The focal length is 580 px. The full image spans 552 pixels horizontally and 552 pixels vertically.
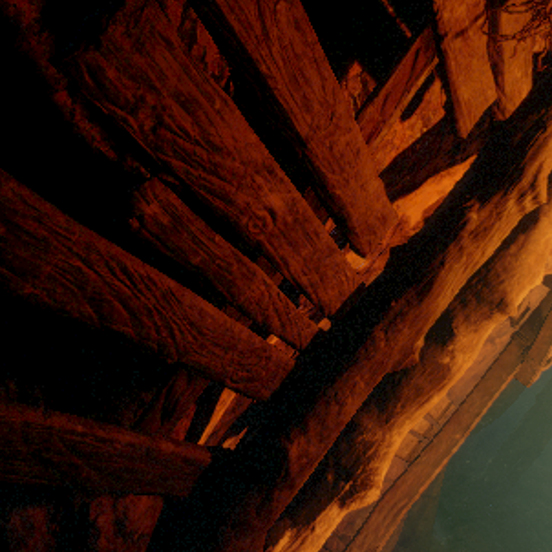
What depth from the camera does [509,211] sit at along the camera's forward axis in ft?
9.30

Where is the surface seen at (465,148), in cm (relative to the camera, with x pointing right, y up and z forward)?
(102, 71, 323)

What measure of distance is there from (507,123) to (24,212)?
246cm

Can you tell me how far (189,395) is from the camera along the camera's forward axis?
2.47 metres

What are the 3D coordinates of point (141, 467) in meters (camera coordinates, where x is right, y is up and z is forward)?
(-0.52, -0.69, 2.34)

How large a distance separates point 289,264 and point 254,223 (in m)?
0.37

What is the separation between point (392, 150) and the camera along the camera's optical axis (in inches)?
111

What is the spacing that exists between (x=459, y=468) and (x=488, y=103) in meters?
11.2

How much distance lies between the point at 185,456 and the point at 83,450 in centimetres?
65

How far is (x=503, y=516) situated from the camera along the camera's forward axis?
38.4ft

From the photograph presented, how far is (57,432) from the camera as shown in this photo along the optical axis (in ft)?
5.96

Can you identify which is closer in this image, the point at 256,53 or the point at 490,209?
the point at 256,53

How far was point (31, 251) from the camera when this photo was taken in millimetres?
1334

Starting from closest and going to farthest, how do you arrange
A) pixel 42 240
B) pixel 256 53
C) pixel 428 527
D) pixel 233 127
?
pixel 42 240
pixel 256 53
pixel 233 127
pixel 428 527

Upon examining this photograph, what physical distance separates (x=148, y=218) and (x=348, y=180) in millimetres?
874

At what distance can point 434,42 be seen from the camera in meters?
2.18

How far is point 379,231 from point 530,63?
1105mm

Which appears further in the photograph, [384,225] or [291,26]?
[384,225]

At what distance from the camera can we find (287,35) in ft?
4.81

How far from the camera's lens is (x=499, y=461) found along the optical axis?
12.4m

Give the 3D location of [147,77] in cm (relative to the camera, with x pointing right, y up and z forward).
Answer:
(-29, 45, 125)

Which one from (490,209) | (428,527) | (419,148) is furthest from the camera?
(428,527)

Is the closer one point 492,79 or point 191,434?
point 492,79
